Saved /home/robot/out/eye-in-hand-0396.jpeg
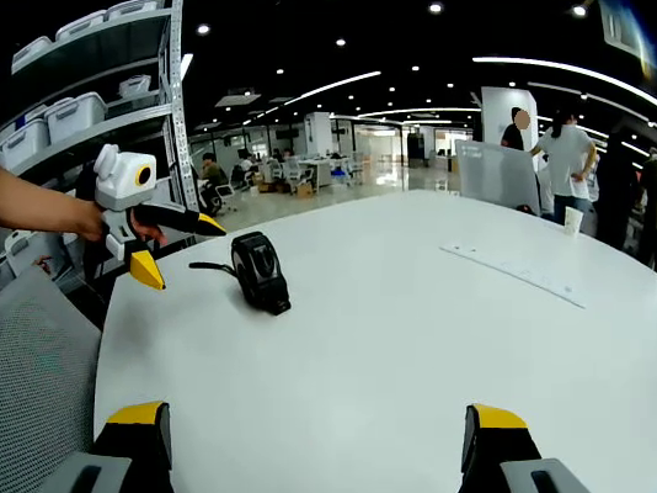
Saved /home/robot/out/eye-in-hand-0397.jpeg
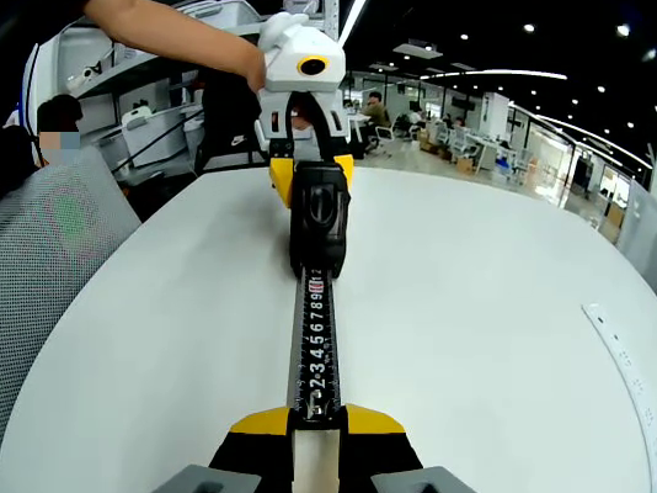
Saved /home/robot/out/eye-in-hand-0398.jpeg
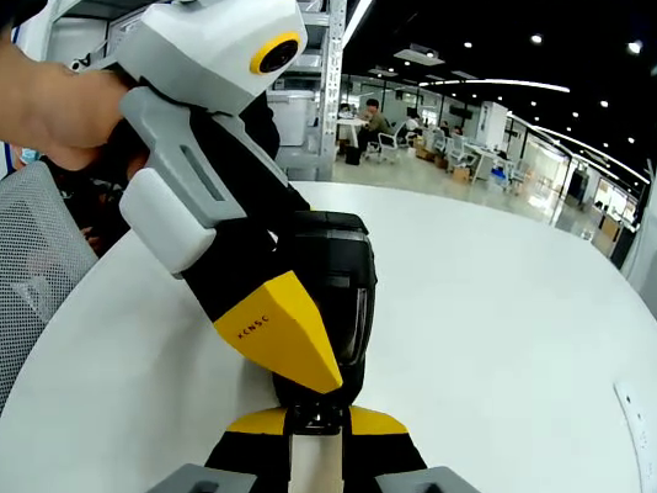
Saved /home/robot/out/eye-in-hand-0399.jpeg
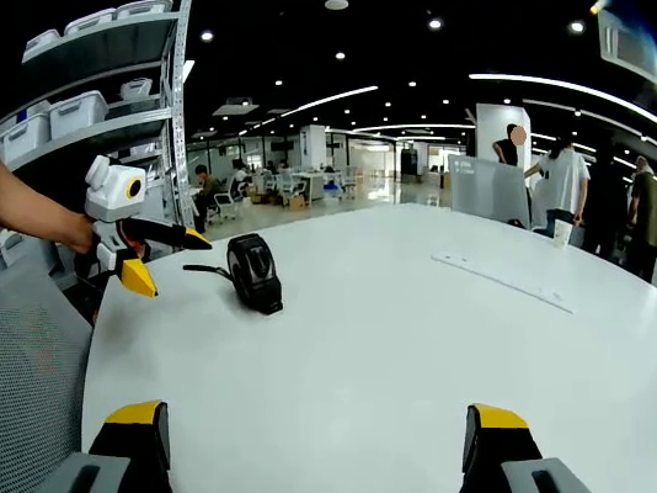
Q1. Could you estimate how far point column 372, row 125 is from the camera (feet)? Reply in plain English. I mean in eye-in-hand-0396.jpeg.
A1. The camera is 17.5 ft from point column 372, row 125.

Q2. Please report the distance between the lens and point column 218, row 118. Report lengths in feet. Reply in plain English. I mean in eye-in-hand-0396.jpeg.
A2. 16.6 ft from the camera.

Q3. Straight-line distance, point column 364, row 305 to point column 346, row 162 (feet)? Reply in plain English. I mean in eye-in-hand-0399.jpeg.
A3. About 17.6 ft apart.

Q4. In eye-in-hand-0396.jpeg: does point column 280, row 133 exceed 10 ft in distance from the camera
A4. Yes.

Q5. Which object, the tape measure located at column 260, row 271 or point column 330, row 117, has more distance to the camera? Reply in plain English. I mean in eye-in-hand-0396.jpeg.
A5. Looks like point column 330, row 117.

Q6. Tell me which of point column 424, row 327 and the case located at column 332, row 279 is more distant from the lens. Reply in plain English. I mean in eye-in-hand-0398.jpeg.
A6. The more distant is point column 424, row 327.

